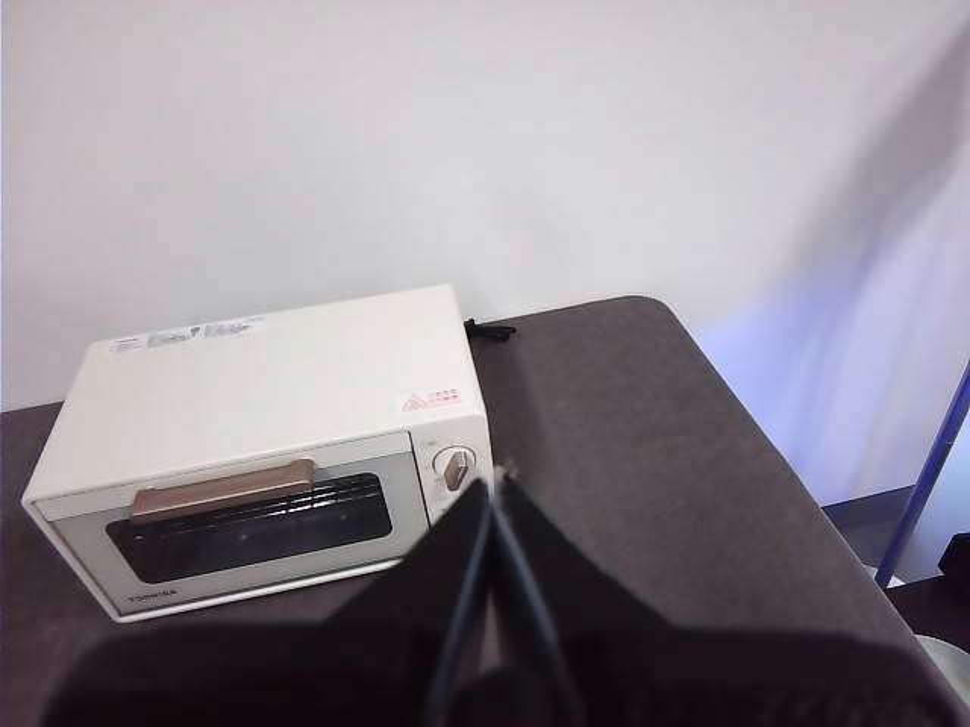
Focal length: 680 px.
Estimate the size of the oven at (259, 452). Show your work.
True span: about 35.3 cm
Endpoints: (24, 500), (484, 408)
Span in the image = sqrt((484 - 24)^2 + (500 - 408)^2) = 469 px
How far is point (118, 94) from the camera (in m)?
0.714
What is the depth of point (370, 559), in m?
0.645
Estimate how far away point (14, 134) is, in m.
0.717
